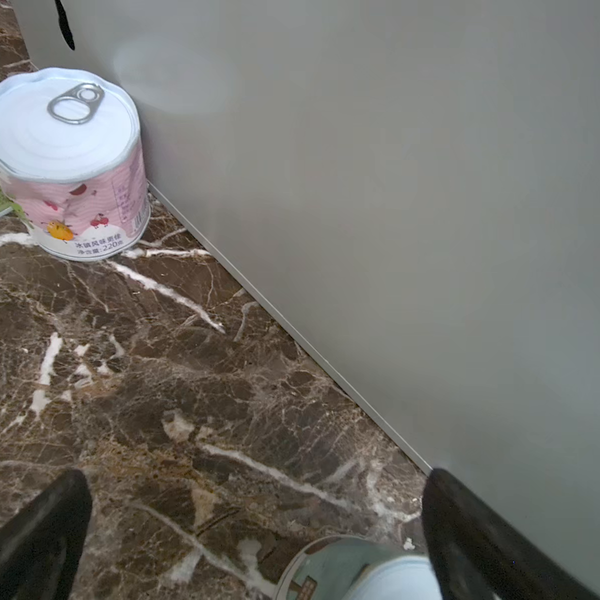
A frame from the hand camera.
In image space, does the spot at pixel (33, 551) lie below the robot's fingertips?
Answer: yes
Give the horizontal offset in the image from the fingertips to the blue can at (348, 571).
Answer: 0.035 metres right
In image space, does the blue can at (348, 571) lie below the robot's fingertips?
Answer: yes
